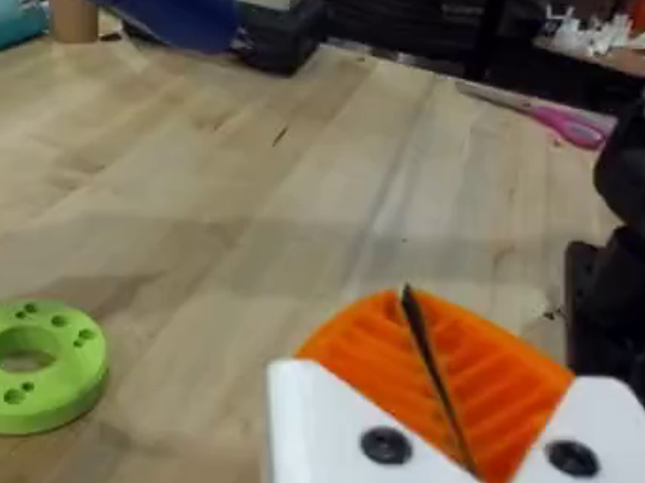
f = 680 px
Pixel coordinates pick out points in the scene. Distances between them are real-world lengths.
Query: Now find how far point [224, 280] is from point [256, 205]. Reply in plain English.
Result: Somewhere around 4.4 in.
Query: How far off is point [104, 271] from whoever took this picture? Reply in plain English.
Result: The camera is 17.6 in from point [104, 271].
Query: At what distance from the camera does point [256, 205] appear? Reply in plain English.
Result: Point [256, 205] sits about 22.1 in away.
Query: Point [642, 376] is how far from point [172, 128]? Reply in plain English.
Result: Estimated: 17.5 in.
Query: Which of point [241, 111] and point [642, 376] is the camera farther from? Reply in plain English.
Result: It's point [241, 111].
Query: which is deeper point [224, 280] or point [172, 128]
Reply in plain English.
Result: Point [172, 128] sits farther back.
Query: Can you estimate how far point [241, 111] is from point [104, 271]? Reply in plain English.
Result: Looks like 12.6 in.
